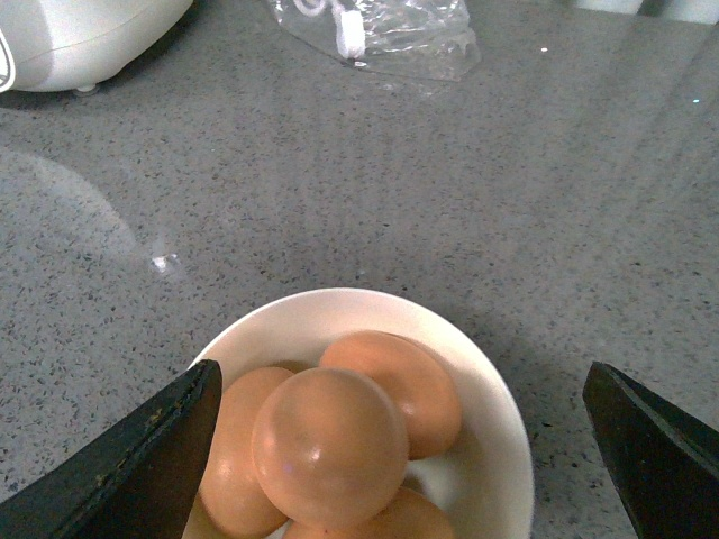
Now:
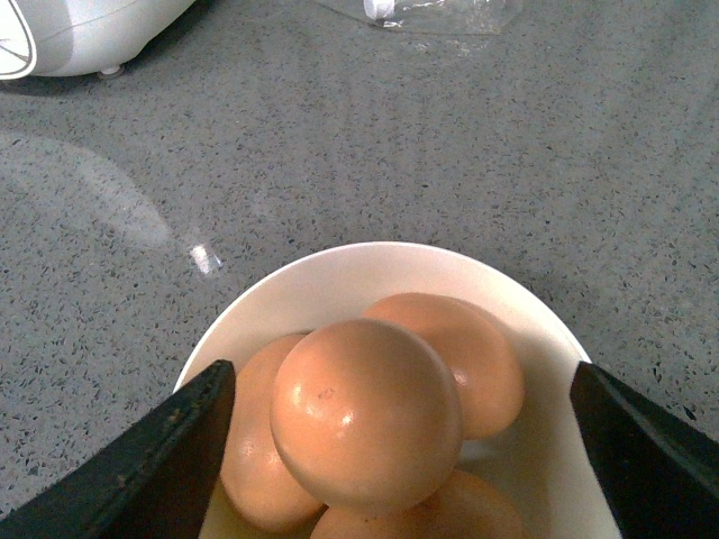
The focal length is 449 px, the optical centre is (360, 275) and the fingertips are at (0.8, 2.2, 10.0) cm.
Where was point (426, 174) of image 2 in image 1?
[387, 214]
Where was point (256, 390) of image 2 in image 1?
[233, 419]
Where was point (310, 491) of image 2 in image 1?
[282, 509]
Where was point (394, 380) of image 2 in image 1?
[354, 424]
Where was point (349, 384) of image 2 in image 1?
[319, 429]
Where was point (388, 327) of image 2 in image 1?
[350, 377]
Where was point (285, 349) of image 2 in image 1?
[261, 386]
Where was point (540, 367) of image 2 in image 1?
[476, 400]
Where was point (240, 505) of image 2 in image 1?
[218, 518]
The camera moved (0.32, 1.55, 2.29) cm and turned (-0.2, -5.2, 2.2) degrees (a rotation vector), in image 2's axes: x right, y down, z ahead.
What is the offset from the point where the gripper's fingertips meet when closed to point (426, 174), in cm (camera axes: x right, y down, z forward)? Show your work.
In image 1: (387, 214)
Lens distortion: small
Without the rotation = (387, 214) rotated by (0.2, 5.2, -2.2) degrees = (426, 210)
Disparity in y = 210 - 174 = 36 px
Pixels from centre = 210 - 275 = -65 px
Depth = (focal length * move down - pixels from centre * move ahead) / disparity = (449 * 1.55 - (-65) * 2.29) / 36 = (695.95 - (-148.85)) / 36 = 844.8 / 36 = 23.5 cm
Right of the camera = (x - centre x) * depth / focal length = (426 - 360) * 23.5 / 449 = 3.5 cm
Down from the camera = (y - centre y) * depth / focal length = (174 - 275) * 23.5 / 449 = -5.3 cm
From the fingertips = (right, down, depth) - fingertips = (3.5, -5.3, 23.5) - (0.8, 2.2, 10.0) = (2.7, -7.5, 13.5) cm
Between the fingers? no
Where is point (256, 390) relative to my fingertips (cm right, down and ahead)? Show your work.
In image 1: (233, 419)
Lens distortion: small
Without the rotation = (233, 419) rotated by (0.2, 5.2, -2.2) degrees = (282, 418)
Disparity in y = 418 - 390 = 28 px
Pixels from centre = 418 - 275 = 143 px
Depth = (focal length * move down - pixels from centre * move ahead) / disparity = (449 * 1.55 - 143 * 2.29) / 28 = (695.95 - 327.47) / 28 = 368.48 / 28 = 13.2 cm
Right of the camera = (x - centre x) * depth / focal length = (256 - 360) * 13.2 / 449 = -3.1 cm
Down from the camera = (y - centre y) * depth / focal length = (390 - 275) * 13.2 / 449 = 3.4 cm
From the fingertips = (right, down, depth) - fingertips = (-3.1, 3.4, 13.2) - (0.8, 2.2, 10.0) = (-3.9, 1.2, 3.2) cm
Between the fingers? no
